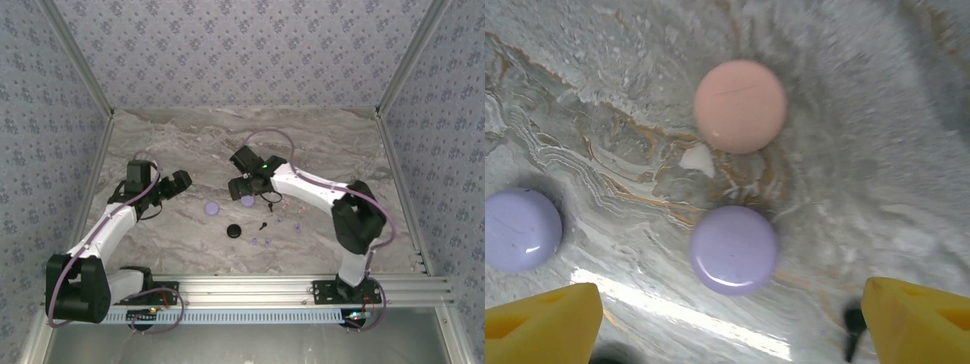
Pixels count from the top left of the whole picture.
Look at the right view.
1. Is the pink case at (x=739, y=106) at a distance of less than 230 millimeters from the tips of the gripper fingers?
Yes.
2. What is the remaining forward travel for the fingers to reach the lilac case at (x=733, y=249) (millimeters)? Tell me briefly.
Around 56 millimeters forward.
